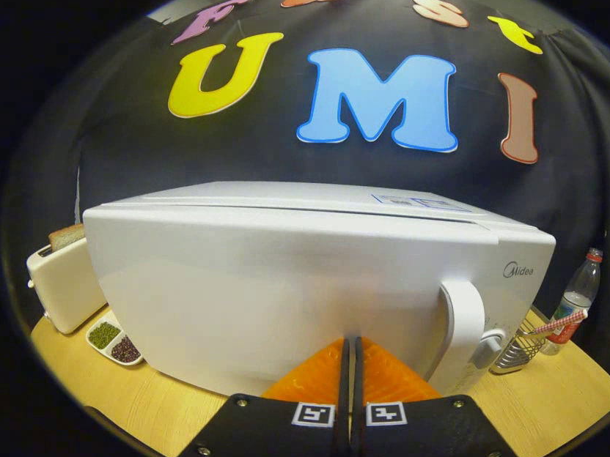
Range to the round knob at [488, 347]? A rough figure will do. roughly 0.11 m
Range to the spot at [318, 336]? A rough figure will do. roughly 0.13 m
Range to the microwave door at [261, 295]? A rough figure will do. roughly 0.13 m
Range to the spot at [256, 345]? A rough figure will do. roughly 0.14 m
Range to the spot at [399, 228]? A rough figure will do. roughly 0.11 m
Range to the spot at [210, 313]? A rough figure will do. roughly 0.14 m
